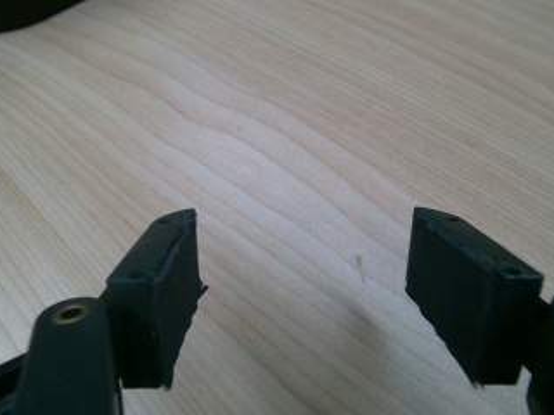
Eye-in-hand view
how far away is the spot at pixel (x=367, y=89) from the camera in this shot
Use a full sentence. Along the camera's viewing axis, the spot at pixel (x=367, y=89) is 0.178 m out.
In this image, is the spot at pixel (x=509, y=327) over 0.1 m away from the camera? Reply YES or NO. NO.
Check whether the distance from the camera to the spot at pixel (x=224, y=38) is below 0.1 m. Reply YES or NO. NO.
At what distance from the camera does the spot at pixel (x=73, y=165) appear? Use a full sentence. The spot at pixel (x=73, y=165) has a depth from the camera of 0.152 m.
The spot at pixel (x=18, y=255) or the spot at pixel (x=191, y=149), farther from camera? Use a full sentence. Comparing the spot at pixel (x=18, y=255) with the spot at pixel (x=191, y=149), the object at greater depth is the spot at pixel (x=191, y=149).
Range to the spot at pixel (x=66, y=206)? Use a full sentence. The spot at pixel (x=66, y=206) appears at a camera distance of 0.143 m.
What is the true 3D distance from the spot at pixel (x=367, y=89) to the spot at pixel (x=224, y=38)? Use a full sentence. The spot at pixel (x=224, y=38) lies at a distance from the spot at pixel (x=367, y=89) of about 0.079 m.
